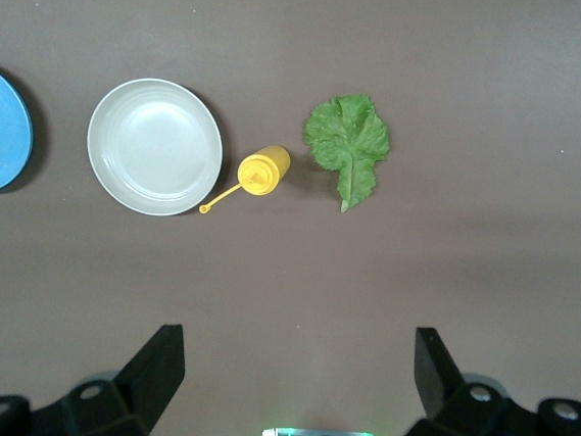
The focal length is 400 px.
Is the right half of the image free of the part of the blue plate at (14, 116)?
Yes
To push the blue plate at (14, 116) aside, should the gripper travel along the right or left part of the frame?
Left
